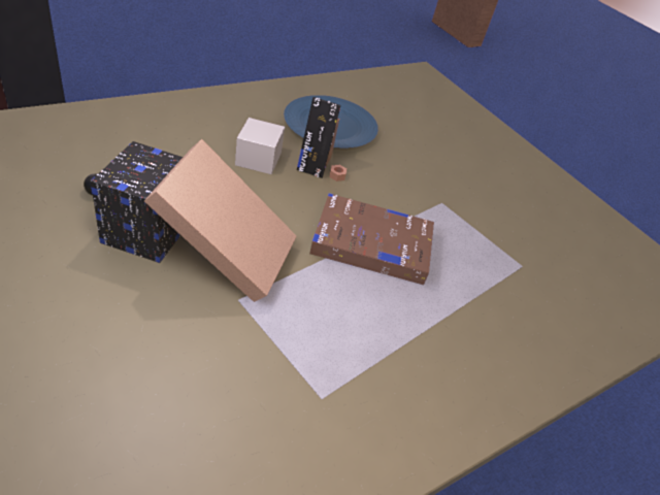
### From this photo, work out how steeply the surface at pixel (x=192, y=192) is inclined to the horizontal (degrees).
37 deg.

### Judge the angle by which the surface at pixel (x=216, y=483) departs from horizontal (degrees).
0 deg.

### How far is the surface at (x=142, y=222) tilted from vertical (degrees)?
0 deg.

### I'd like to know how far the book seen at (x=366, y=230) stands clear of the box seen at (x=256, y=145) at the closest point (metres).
0.13 meters.

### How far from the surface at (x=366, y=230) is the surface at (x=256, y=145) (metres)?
0.28 meters.

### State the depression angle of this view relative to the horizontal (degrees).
43 deg.

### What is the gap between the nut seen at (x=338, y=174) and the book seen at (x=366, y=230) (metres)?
0.09 meters.

